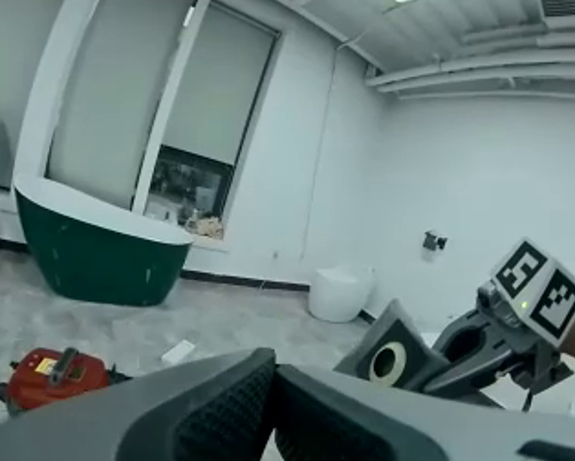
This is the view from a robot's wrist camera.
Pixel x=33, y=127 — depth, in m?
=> Its depth is about 1.565m.
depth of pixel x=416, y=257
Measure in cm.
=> 251.6cm.
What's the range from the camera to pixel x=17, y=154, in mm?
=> 1543mm or so.
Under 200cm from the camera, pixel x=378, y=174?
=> No.
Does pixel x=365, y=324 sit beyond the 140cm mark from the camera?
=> Yes.
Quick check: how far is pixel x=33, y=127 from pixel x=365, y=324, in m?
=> Around 3.498m, point to point.
